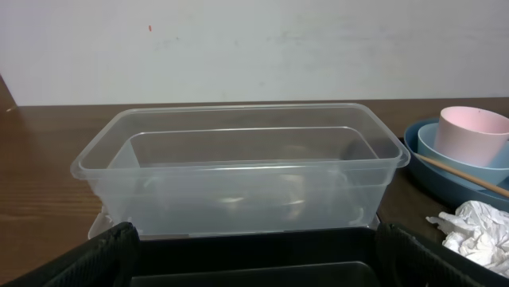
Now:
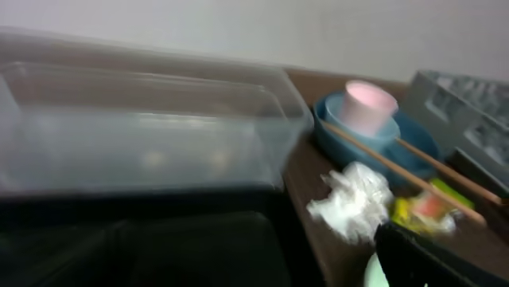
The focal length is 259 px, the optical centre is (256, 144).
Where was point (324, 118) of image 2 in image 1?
[417, 150]
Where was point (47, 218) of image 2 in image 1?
[163, 261]
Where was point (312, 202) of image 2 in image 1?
hidden
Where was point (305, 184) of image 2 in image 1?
[407, 227]
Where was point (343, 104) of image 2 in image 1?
[441, 133]
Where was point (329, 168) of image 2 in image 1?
[435, 208]
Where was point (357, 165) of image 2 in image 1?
[472, 202]
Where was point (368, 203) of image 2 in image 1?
[497, 250]
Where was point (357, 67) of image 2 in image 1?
[449, 89]
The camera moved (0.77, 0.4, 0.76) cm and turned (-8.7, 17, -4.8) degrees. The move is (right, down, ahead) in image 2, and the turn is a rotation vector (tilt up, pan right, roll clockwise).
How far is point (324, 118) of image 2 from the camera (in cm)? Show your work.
Match in image 1: (417, 150)
Lens distortion: small
Corrected for the turn = (417, 150) rotated by (8.7, -17, 4.8) degrees = (326, 121)
Parallax in y = 121 - 118 = 3 px, too small to triangulate
Depth by eye ≈ 39.6 cm
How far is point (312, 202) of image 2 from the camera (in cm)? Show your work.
Match in image 1: hidden, so can't triangulate
Depth by eye ≈ 31.2 cm
